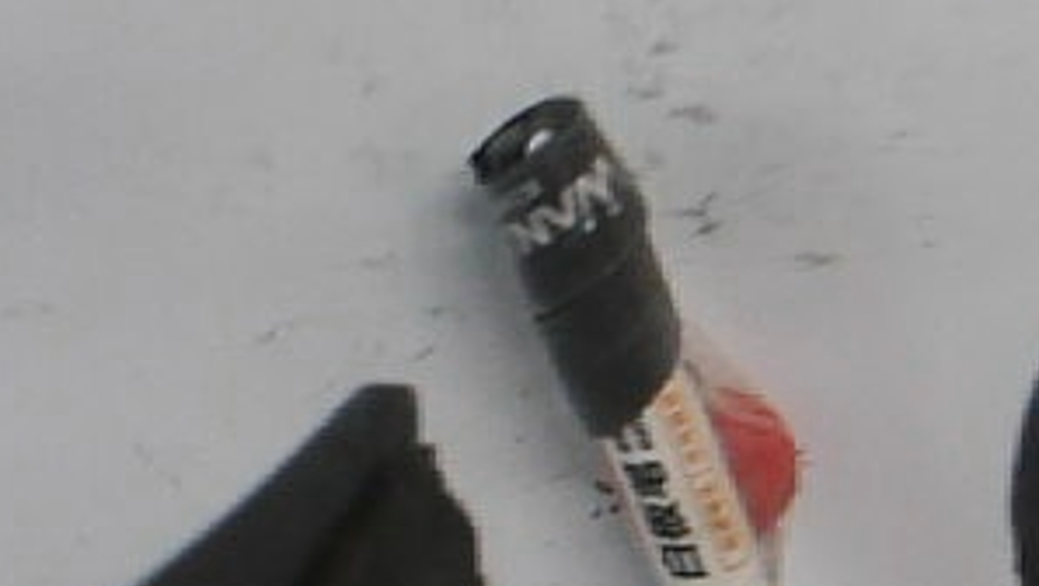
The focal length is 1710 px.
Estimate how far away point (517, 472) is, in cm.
27.4
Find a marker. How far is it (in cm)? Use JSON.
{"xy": [573, 211], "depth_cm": 22.7}
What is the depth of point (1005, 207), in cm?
25.7
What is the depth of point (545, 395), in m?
0.269
